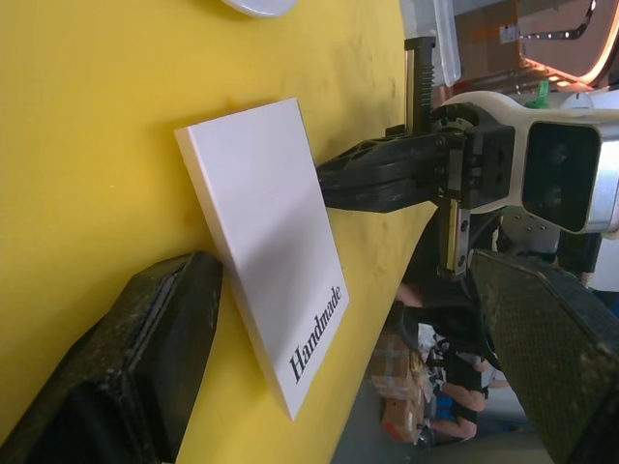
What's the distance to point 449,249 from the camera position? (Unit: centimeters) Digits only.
18.8
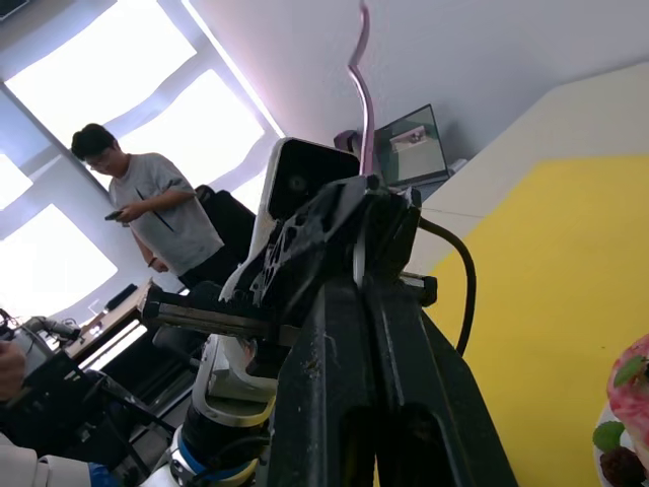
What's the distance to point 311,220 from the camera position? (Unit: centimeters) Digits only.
11.8
